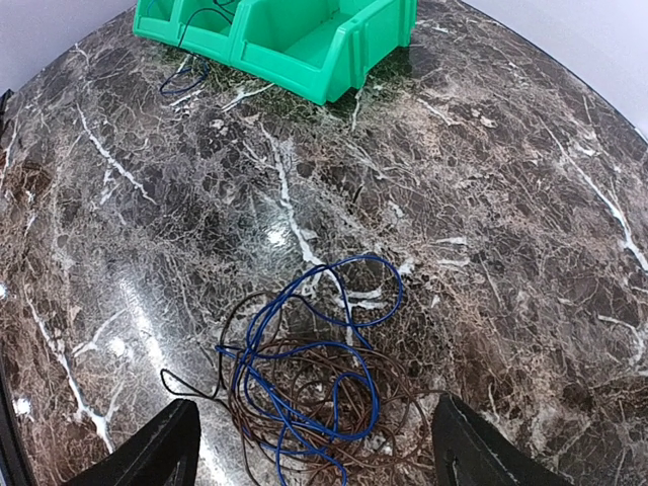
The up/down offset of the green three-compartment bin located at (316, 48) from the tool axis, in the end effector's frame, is 13.5 centimetres up.
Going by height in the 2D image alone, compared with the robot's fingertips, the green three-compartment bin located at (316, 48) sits higher.
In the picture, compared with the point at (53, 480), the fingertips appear higher.
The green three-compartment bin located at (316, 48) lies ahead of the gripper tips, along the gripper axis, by 34.1 centimetres.
